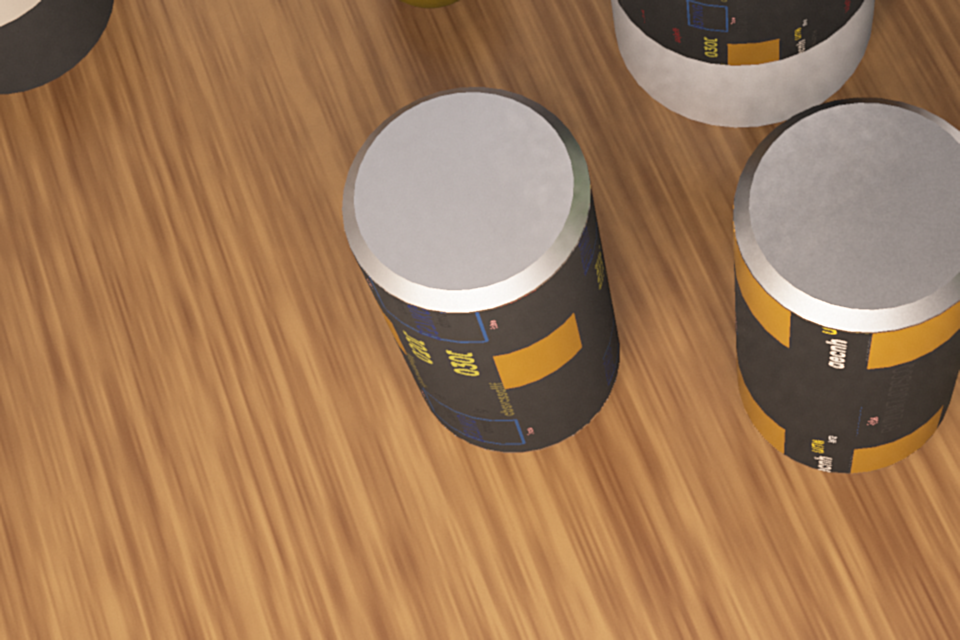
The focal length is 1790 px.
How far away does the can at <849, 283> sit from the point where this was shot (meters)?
0.441

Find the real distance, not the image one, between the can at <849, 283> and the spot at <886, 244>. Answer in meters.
0.014

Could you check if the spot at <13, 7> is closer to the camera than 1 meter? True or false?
True

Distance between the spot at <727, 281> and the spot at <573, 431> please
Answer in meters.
0.072

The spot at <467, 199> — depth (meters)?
0.465

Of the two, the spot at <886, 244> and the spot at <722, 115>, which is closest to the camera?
spot at <886, 244>

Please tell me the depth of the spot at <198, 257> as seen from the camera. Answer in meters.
0.609

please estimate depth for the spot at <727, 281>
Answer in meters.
0.578

